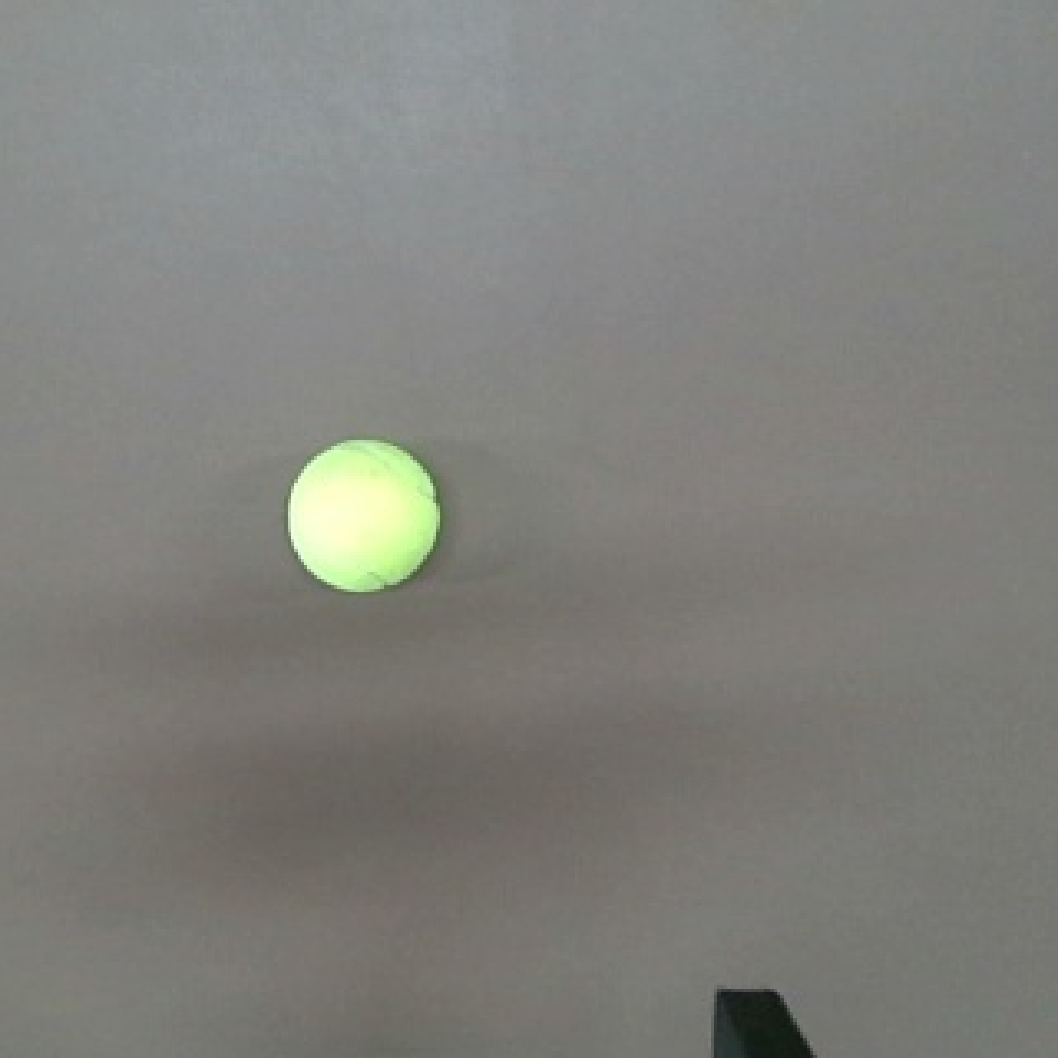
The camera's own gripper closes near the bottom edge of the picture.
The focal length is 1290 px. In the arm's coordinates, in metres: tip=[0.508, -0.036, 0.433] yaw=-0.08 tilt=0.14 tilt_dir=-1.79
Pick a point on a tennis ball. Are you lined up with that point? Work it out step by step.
Tennis ball: at (362, 514)
Where the gripper would land: (414, 463)
Offset right in the picture ≈ -0.022 m
Offset up in the picture ≈ -0.017 m
Picture right, in the arm's axes = (cos(yaw), sin(yaw)) = (cos(-0.08), sin(-0.08)) = (0.997, -0.080)
Picture up, in the arm's axes = (-sin(yaw), cos(yaw)) = (0.080, 0.997)
Move = offset right · picture right + offset up · picture up = -0.022 · (0.997, -0.080) + (-0.017) · (0.080, 0.997) = (-0.023, -0.015) m
Target = tip + move = (0.508, -0.036) + (-0.023, -0.015) = (0.485, -0.051) m
Distance to move = √((-0.023)² + (-0.015)²) = 0.027 m
Lined up (within 0.02 m)? 0.027 ≥ 0.02, so no
